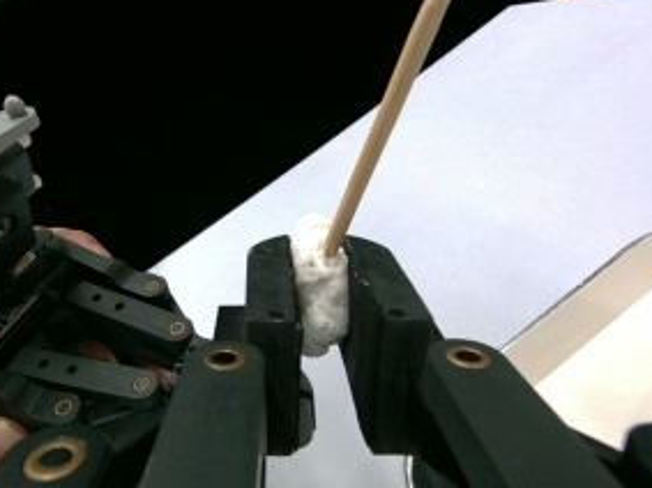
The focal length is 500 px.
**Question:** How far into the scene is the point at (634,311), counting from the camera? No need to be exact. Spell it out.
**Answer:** One hundred ninety-five millimetres.

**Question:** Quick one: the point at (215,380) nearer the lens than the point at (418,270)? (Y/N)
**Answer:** Y.

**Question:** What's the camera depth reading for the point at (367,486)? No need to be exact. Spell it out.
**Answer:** One hundred ninety-one millimetres.

